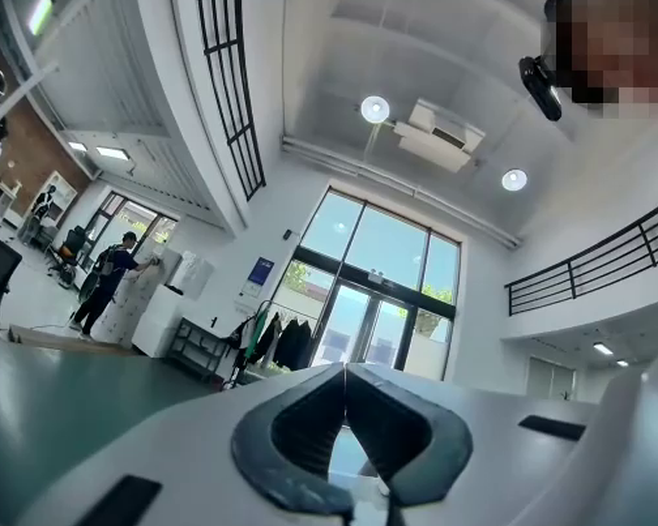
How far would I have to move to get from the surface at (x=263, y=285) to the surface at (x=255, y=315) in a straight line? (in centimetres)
53 cm
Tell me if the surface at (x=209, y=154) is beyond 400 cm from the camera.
Nope
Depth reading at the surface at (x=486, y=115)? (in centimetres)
288 cm
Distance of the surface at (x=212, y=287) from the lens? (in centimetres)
324 cm
